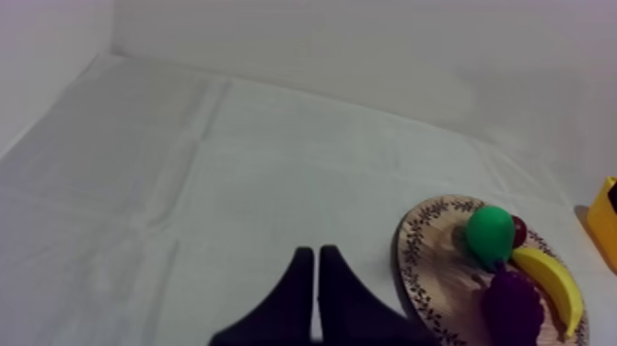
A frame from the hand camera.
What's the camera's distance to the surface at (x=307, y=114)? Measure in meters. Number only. 0.616
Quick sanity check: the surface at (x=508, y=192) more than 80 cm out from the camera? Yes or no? no
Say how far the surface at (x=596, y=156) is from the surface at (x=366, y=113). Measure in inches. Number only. 29.0
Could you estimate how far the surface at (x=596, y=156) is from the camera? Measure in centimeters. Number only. 78.5
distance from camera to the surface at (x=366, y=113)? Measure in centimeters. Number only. 67.8
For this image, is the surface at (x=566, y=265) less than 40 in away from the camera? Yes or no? yes
